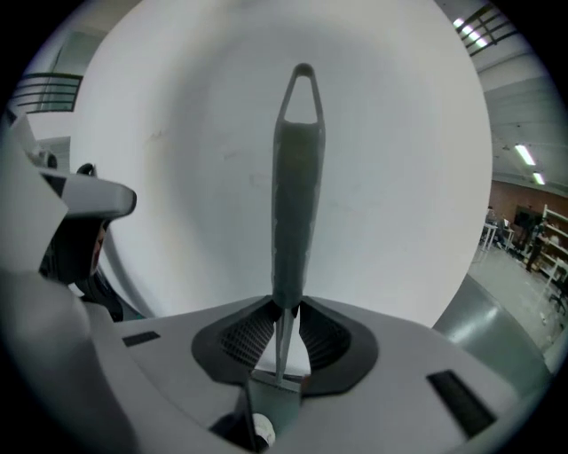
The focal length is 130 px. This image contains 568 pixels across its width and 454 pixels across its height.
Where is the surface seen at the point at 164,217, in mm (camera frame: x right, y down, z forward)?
(-271, -25, 239)

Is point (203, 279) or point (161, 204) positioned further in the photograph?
point (203, 279)

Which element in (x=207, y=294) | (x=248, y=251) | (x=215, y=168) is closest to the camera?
(x=215, y=168)

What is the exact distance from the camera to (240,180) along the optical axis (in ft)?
0.630

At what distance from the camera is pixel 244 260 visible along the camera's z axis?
9.46 inches

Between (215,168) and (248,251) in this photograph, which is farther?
(248,251)

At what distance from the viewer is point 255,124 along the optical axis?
16.1 cm

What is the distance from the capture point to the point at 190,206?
0.722ft

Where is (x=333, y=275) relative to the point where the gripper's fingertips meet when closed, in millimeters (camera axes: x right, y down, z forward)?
(92, 30, 118)

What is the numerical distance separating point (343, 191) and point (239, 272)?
236 mm

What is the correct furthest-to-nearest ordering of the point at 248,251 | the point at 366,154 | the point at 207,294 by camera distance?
the point at 207,294 → the point at 248,251 → the point at 366,154

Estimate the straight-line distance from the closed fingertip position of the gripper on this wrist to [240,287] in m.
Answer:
0.197

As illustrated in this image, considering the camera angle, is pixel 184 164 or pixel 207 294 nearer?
pixel 184 164

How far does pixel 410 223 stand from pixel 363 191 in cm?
10.3

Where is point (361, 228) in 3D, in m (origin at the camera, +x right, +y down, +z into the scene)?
(0.116, -0.001, 0.190)

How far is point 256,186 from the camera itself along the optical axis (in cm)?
19.2

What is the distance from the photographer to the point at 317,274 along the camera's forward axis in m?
0.228

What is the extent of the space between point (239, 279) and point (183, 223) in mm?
165

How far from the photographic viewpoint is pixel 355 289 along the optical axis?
0.229 m

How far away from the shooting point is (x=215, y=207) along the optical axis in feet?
0.701

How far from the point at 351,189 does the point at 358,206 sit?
0.091ft

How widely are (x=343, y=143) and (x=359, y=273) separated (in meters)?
0.213

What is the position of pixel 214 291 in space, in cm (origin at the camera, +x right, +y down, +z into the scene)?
(-17.3, 15.1, 28.4)

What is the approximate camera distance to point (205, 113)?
0.525 feet

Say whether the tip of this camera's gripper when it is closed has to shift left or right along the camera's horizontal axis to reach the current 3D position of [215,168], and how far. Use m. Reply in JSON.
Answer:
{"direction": "left", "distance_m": 0.107}

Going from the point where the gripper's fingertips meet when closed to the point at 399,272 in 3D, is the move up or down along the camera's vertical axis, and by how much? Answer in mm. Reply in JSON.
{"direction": "down", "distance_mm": 31}

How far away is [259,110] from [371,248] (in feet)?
0.898
